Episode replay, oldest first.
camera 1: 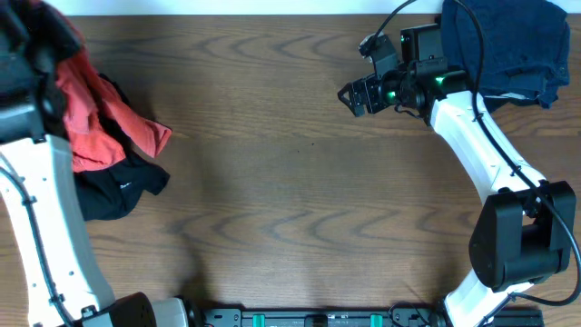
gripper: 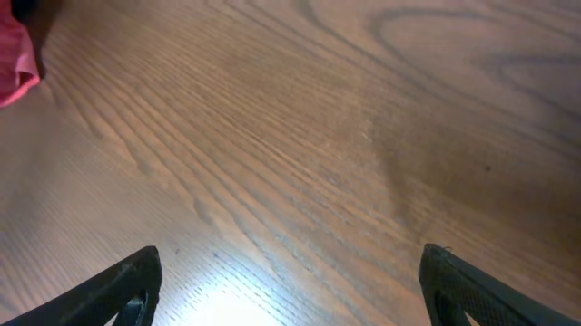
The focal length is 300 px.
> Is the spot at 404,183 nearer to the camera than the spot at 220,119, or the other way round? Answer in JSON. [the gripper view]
{"answer": "spot at 404,183"}
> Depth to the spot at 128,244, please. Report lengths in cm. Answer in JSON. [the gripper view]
{"answer_cm": 28.3}
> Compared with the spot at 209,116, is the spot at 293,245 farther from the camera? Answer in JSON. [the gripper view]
{"answer": false}
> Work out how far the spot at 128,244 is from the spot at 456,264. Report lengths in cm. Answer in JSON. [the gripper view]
{"answer_cm": 29.1}
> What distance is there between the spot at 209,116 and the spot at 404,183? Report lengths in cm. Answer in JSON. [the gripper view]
{"answer_cm": 19.4}
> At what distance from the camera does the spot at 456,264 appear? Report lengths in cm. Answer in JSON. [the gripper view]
{"answer_cm": 7.7}
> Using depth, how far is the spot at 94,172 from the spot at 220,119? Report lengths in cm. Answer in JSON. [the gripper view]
{"answer_cm": 15.3}
